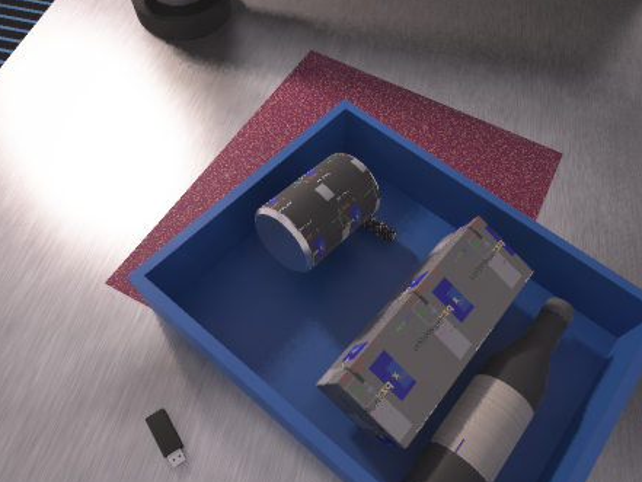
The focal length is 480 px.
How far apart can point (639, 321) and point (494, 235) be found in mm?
168

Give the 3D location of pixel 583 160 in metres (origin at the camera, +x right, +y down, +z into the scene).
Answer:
(0.342, -0.104, 0.606)

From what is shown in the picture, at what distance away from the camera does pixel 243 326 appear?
0.49 metres

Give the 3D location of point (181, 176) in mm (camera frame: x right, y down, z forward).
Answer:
(-164, -75, 593)

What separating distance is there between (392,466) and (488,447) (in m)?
0.09

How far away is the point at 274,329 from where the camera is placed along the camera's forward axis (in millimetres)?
487

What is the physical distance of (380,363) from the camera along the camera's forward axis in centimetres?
37.9

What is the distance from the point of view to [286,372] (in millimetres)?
464

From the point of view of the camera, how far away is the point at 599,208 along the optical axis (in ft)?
1.86

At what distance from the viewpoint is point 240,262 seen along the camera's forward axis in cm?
52.8

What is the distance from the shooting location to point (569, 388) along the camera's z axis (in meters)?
0.45

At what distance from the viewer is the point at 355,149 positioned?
0.58 meters

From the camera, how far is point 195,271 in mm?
503

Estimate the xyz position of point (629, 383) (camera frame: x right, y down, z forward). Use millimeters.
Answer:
(262, 121, 381)
